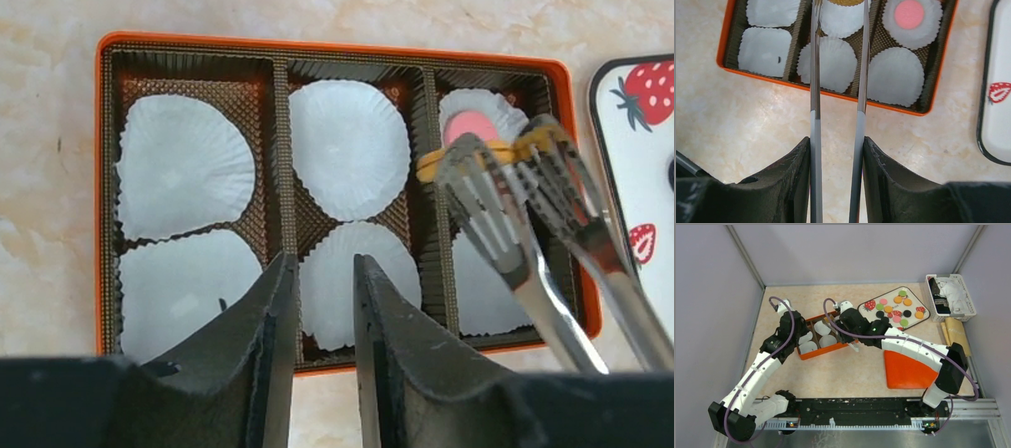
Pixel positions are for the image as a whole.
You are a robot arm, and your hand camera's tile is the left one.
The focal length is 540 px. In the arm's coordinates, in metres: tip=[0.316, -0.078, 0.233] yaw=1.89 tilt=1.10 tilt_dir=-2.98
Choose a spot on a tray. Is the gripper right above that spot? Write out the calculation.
Tray: pixel (635, 179)
Where the gripper would land: (222, 292)
Error right in the picture ≈ 0.347 m
Error up in the picture ≈ 0.099 m
Picture right, in the arm's axes = (cos(yaw), sin(yaw)) = (cos(1.89), sin(1.89)) = (-0.314, 0.949)
Picture up, in the arm's axes = (-sin(yaw), cos(yaw)) = (-0.949, -0.314)
Move = error right × picture right + error up × picture up = 0.347 × (-0.314, 0.949) + 0.099 × (-0.949, -0.314) = (-0.203, 0.298) m
Goal = tip + move = (0.316, -0.078) + (-0.203, 0.298) = (0.113, 0.220) m
Length of the move = √((-0.203)² + 0.298²) = 0.361 m
Lined up (within 0.02 m)? 0.361 ≥ 0.02, so no
